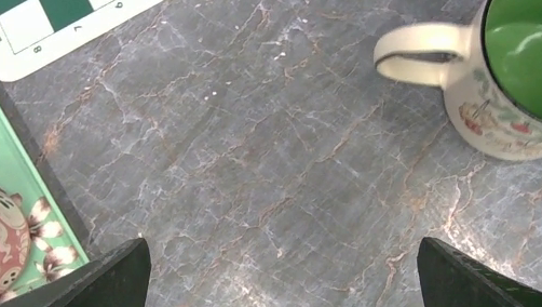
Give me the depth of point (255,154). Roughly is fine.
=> 355 mm.
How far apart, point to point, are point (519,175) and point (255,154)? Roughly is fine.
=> 195 mm.
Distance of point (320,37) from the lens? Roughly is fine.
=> 367 mm.
